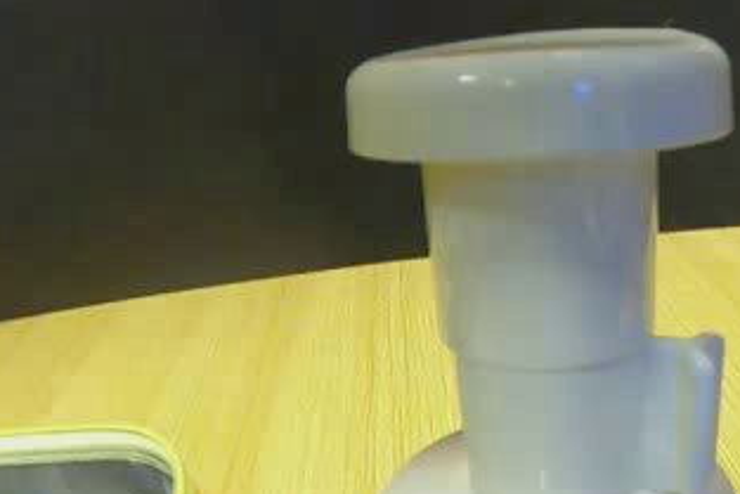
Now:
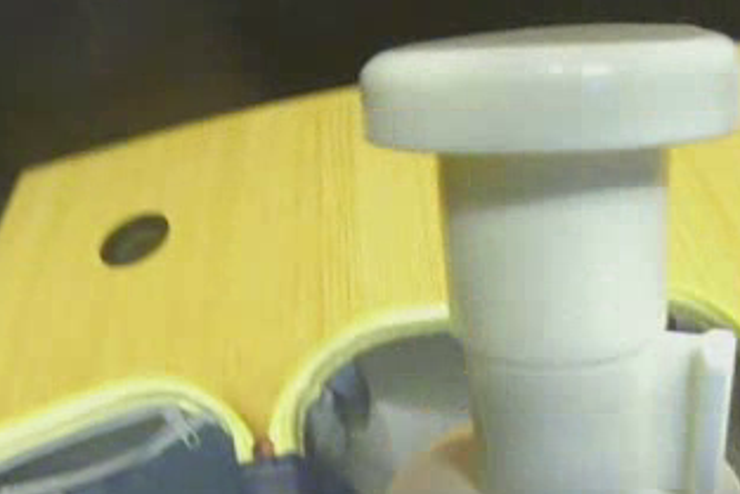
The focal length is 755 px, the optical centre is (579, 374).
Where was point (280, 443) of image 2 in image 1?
out of view
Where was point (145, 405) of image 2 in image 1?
out of view
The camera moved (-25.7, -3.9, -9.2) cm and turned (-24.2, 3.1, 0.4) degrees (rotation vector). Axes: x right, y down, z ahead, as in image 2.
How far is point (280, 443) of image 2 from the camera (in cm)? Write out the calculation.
In image 1: out of view, so can't triangulate
Estimated depth ≈ 31.8 cm
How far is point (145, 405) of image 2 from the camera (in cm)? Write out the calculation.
In image 1: out of view, so can't triangulate
Estimated depth ≈ 33.0 cm
